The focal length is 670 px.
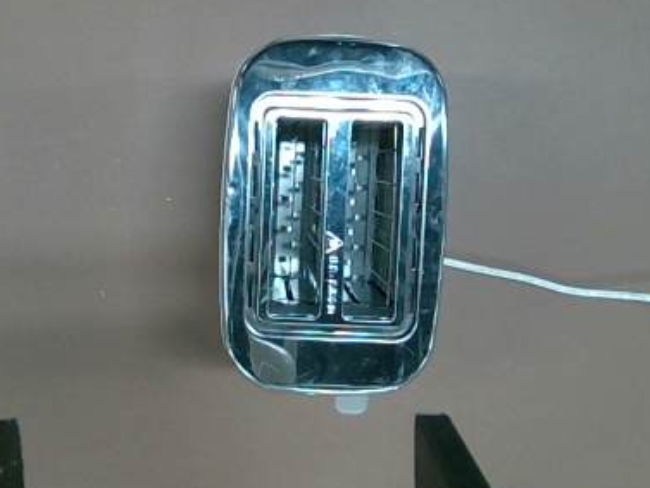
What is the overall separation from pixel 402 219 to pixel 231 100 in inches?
5.72

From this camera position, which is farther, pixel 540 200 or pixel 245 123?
pixel 540 200

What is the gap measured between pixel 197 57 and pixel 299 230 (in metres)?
0.214

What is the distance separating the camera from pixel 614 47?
0.650 metres

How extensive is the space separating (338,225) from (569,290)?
31.1cm

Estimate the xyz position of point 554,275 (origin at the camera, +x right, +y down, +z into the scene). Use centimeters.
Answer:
(22.1, 2.9, 67.3)

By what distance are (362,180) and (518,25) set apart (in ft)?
0.801

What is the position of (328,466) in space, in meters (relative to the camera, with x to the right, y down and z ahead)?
(0.002, 0.216, 0.676)

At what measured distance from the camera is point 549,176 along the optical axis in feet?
2.164

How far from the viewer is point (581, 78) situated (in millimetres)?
650

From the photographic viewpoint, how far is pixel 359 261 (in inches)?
21.76

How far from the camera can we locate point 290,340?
18.51 inches

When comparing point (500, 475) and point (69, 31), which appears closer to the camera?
point (69, 31)

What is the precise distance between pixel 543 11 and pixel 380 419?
424 millimetres

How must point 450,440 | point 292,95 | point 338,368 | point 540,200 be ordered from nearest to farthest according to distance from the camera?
point 450,440 < point 292,95 < point 338,368 < point 540,200

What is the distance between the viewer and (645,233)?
0.676 metres

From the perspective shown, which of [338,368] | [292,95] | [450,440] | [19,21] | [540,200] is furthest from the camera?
[540,200]

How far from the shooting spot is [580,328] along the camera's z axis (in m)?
0.682

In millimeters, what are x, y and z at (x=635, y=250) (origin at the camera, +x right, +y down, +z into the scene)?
(299, 5, 677)

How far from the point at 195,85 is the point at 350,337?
291 millimetres

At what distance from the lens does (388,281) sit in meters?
0.496

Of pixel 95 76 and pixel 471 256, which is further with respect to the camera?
pixel 471 256

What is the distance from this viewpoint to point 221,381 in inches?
25.76
